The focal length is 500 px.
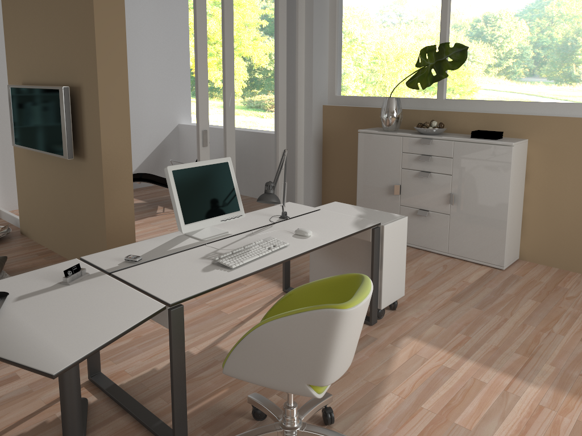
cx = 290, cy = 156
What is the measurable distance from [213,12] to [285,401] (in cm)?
339

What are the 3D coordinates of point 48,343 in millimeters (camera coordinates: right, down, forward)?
(-847, 652, 1743)

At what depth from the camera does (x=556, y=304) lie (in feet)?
11.9

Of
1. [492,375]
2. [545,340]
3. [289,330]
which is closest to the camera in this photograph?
[289,330]

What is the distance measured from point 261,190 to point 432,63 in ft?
7.10

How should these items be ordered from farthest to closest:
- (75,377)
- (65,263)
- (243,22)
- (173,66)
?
1. (173,66)
2. (243,22)
3. (65,263)
4. (75,377)

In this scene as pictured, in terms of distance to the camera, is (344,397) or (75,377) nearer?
(75,377)

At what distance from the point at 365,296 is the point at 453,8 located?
12.1ft

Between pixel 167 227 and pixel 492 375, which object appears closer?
pixel 492 375

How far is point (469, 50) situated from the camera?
4712mm

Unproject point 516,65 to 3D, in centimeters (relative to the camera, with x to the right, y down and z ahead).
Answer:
(200, -81, 445)

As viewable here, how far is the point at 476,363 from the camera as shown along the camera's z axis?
2.86 metres

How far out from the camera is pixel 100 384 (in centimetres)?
261

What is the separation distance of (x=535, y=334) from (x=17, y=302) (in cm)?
296

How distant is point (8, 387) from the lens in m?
2.63

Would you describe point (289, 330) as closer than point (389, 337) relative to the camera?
Yes

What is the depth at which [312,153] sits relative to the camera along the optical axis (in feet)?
18.9

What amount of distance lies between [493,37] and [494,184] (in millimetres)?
1369

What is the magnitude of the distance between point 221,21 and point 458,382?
140 inches

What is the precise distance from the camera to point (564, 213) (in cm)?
422

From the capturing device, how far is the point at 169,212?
6041 millimetres

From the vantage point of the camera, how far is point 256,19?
16.5ft

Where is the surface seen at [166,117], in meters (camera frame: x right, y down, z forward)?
(-1.90, -0.58, 7.60)
